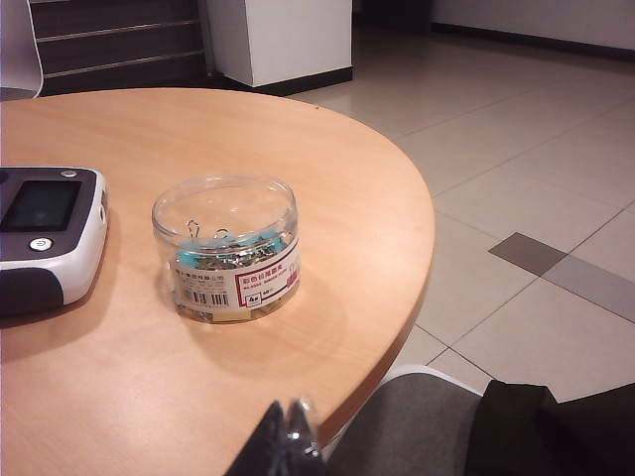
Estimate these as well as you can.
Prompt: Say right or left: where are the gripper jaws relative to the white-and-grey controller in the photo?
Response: right

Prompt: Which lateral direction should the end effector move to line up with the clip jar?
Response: left

